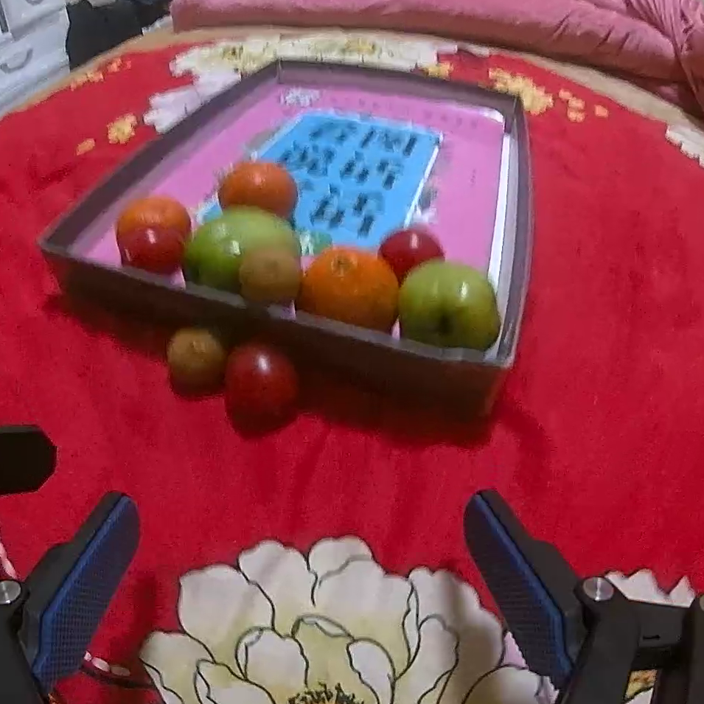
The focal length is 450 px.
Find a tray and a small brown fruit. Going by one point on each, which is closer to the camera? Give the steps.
Tray: at (471, 197), depth: about 25.0 cm
Small brown fruit: at (270, 273), depth: about 15.6 cm
Compare the depths: 15.6 < 25.0
Closer: small brown fruit
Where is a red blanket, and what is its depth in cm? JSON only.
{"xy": [684, 420], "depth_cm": 14.9}
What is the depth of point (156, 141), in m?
0.260
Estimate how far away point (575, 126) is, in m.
0.311
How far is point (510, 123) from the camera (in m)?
0.309
